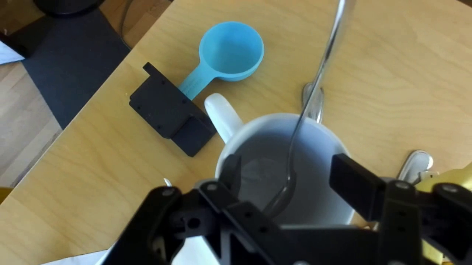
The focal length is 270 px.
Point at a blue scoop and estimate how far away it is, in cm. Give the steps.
Pixel: (231, 44)
Edges: (199, 53), (248, 76)
Apparent span = √((248 - 199)² + (76 - 53)²) = 54 px
Actual span ≈ 6.0 cm
Depth = focal length × actual span / apparent span = 270 × 6.0 / 54 = 30.0 cm
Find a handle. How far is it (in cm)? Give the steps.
Pixel: (202, 74)
Edges: (190, 74), (204, 87)
Apparent span = √((204 - 190)² + (87 - 74)²) = 19 px
Actual span ≈ 2.2 cm
Depth = focal length × actual span / apparent span = 270 × 2.2 / 19 = 31.3 cm
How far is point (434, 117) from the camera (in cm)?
31.8
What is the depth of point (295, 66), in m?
0.336
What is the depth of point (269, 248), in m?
0.076
